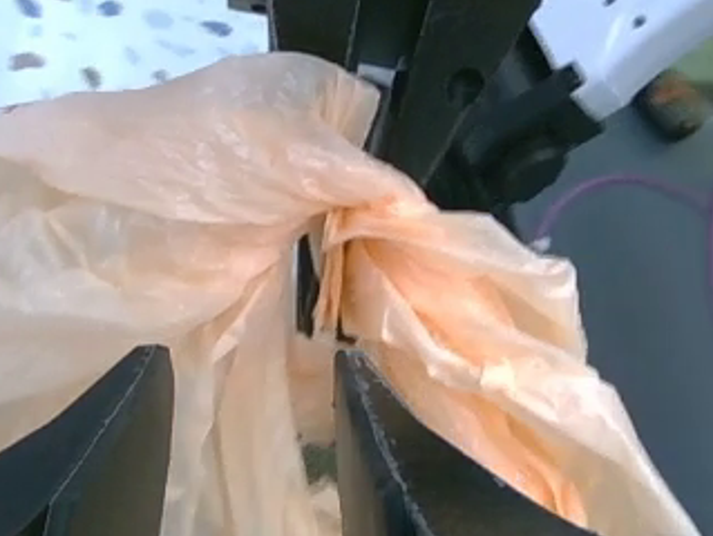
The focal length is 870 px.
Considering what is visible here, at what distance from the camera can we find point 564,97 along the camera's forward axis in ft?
1.413

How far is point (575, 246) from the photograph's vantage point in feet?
2.154

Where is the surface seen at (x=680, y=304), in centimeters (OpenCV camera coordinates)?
(25.3, 2.8, 70.3)

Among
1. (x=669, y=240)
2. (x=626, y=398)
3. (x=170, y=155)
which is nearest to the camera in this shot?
(x=170, y=155)

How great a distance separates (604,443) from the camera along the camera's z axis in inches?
6.73

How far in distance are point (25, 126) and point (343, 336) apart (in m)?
0.085

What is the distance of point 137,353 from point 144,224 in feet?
0.164

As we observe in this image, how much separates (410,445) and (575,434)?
80 mm

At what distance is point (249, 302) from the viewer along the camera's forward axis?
194 millimetres

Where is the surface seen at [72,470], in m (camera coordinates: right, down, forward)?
(-0.030, 0.021, 0.091)

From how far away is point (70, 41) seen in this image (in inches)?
18.52

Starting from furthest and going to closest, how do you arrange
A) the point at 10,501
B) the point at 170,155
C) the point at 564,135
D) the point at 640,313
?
1. the point at 640,313
2. the point at 564,135
3. the point at 170,155
4. the point at 10,501

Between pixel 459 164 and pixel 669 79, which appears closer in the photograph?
pixel 459 164

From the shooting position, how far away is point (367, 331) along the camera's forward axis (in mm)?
189

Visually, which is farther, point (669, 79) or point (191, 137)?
point (669, 79)

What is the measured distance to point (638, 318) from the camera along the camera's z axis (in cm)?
65.8

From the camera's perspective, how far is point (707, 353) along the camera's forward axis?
69.0 cm

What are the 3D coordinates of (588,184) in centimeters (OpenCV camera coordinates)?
(18.5, -6.8, 70.9)

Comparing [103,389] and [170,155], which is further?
[170,155]

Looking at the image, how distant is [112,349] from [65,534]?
0.105 m

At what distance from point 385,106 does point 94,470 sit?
0.128 m

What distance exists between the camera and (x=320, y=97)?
0.607 ft

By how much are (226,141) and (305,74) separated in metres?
0.022
